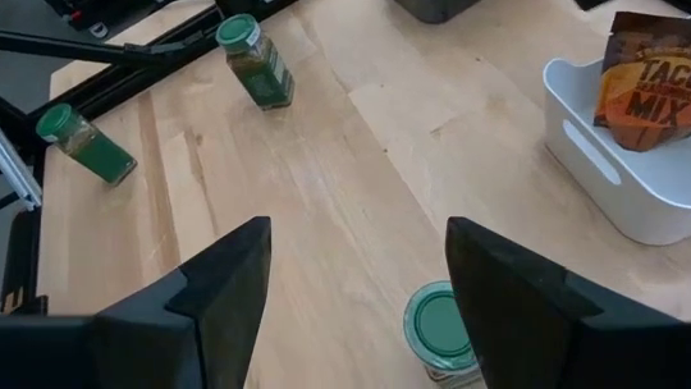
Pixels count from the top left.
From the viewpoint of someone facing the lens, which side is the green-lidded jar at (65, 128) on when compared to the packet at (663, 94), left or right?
right
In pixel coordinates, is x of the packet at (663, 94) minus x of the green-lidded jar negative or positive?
positive
